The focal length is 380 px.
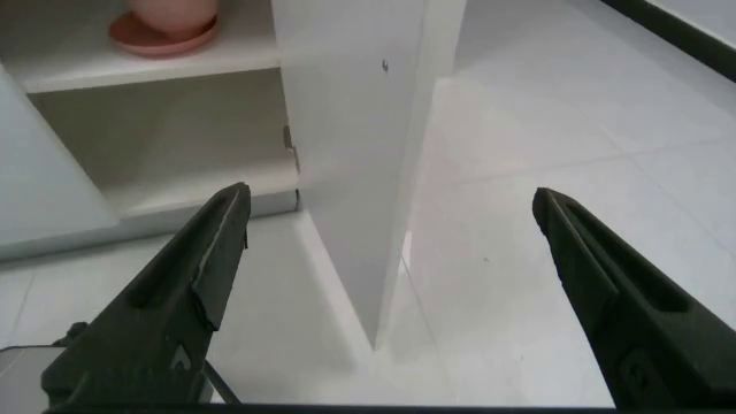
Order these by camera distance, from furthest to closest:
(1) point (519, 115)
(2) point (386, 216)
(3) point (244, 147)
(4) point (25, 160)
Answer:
1. (1) point (519, 115)
2. (3) point (244, 147)
3. (4) point (25, 160)
4. (2) point (386, 216)

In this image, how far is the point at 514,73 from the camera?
135.8cm

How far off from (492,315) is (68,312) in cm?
83.9

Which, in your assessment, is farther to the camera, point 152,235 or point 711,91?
point 711,91

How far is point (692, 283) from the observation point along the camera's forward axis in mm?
818

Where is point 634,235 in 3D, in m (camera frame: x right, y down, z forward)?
(0.638, 0.067, 0.897)

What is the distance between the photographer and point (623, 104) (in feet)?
4.086

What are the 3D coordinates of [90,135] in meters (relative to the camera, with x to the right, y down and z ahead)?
(-0.640, -0.166, 0.861)

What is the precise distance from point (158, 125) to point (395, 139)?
0.764 metres

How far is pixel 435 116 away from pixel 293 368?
0.834m

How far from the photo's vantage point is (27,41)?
1.931 ft

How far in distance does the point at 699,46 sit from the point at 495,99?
2.912ft

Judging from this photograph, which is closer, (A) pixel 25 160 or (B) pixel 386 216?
(B) pixel 386 216

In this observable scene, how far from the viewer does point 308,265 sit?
80.7 centimetres

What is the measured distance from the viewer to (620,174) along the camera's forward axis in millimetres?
1030

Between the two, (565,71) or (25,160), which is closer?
(25,160)

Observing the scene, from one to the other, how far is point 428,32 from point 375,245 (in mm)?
281

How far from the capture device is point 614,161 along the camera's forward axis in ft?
3.487

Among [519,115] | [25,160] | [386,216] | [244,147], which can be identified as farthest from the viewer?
[519,115]

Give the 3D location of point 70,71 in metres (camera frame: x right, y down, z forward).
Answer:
(-0.428, -0.195, 0.537)

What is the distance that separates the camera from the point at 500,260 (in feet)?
2.760

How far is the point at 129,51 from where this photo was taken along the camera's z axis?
571mm

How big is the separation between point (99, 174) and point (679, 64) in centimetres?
190.2
